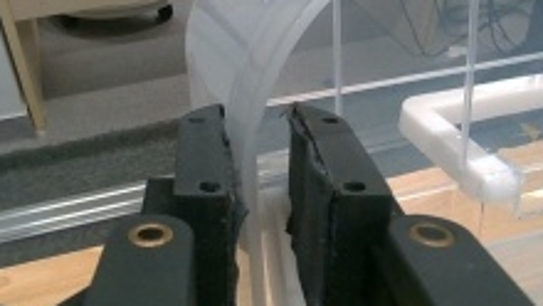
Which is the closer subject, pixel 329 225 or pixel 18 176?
pixel 329 225

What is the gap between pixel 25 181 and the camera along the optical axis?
123.3 cm

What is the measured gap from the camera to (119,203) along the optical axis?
1198 millimetres

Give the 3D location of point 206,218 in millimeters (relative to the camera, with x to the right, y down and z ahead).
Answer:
(-10, 10, 80)

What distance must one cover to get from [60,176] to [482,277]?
130.2 cm

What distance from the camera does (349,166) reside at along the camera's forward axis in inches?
3.43

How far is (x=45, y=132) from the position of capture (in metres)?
1.36

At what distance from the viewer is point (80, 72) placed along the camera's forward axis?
5.149 ft

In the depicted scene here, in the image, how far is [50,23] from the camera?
5.845 ft

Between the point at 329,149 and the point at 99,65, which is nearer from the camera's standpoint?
the point at 329,149

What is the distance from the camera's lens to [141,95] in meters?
1.50

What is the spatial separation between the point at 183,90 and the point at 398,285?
1493mm

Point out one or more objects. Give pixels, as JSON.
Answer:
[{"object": "lid", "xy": [260, 72]}]

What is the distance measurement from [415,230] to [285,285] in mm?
38

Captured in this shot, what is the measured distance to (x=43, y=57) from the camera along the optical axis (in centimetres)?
162.4

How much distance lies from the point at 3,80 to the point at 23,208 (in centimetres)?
32.2

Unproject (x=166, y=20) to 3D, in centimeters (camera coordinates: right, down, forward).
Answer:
(-36.6, -45.9, 181.0)

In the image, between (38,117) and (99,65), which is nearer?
(38,117)
